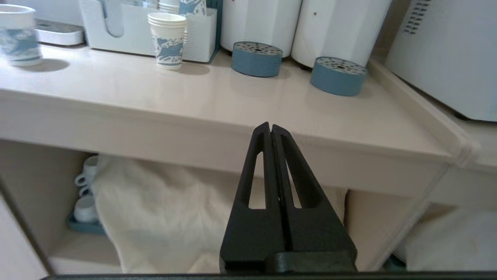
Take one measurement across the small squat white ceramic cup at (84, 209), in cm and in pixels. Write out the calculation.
Actual size ~ 7.2 cm
Opposite edges: (81, 197), (87, 222)
Size in the image = sqrt((87 - 81)**2 + (222 - 197)**2) = 26 px
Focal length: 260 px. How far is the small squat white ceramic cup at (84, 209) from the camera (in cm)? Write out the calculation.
Depth = focal length * actual size / size in the image = 260 * 7.2 / 26 = 72.0 cm
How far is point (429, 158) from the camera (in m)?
0.402
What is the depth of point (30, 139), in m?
0.441
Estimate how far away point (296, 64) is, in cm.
70.1
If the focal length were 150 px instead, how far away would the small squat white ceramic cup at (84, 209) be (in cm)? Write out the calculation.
Depth = focal length * actual size / size in the image = 150 * 7.2 / 26 = 41.5 cm
